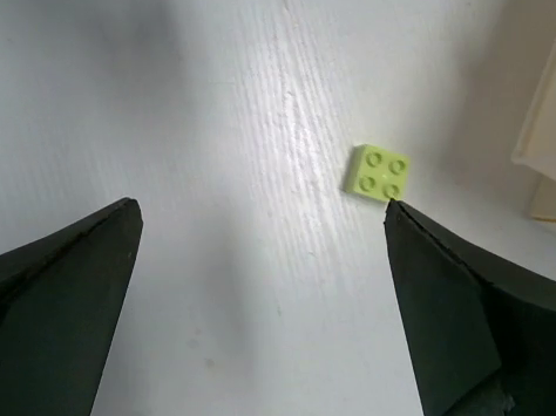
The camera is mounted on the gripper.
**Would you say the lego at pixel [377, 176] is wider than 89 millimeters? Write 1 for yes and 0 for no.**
0

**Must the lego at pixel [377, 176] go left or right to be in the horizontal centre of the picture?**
left

